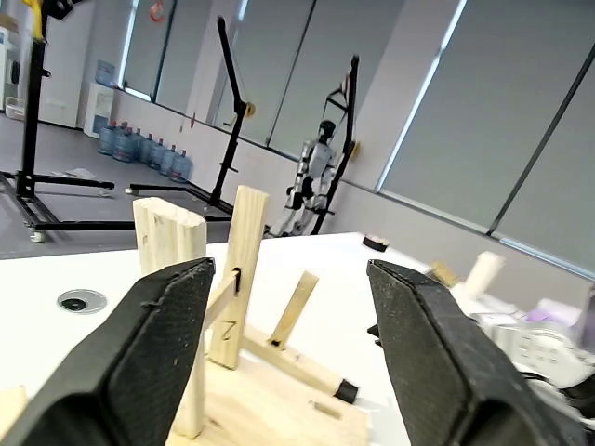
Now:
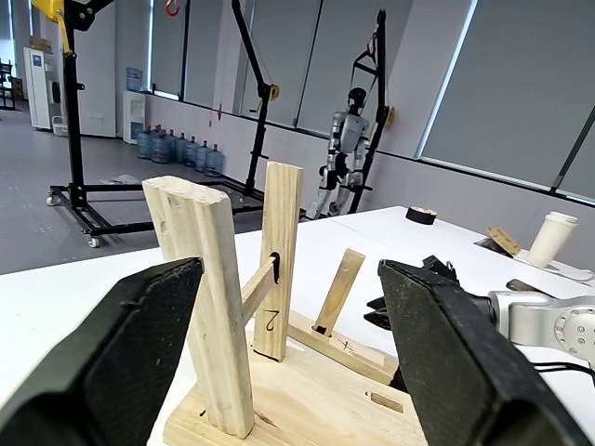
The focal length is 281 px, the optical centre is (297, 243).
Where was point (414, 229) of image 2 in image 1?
[368, 256]
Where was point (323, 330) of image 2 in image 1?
[277, 343]
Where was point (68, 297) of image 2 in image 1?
[19, 294]
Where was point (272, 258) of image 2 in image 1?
[235, 273]
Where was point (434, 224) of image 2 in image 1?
[386, 252]
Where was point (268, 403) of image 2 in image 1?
[218, 408]
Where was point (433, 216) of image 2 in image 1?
[385, 246]
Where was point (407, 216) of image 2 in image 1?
[364, 243]
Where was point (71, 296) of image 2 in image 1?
[22, 293]
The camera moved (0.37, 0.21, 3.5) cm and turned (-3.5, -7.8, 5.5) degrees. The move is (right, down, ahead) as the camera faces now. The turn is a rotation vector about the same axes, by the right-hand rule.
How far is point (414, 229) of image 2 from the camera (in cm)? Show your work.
Match in image 1: (368, 256)
Lens distortion: small
Corrected for the turn = (368, 256) rotated by (3.5, 7.8, -5.5) degrees = (410, 230)
Parallax in x = 410 - 414 = -4 px, too small to triangulate
Depth by eye: about 105.0 cm
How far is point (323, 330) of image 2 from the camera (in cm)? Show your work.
Match in image 1: (277, 343)
Lens distortion: small
Corrected for the turn = (277, 343) rotated by (3.5, 7.8, -5.5) degrees = (324, 324)
Parallax in y = 324 - 330 = -6 px, too small to triangulate
Depth by eye: about 37.1 cm
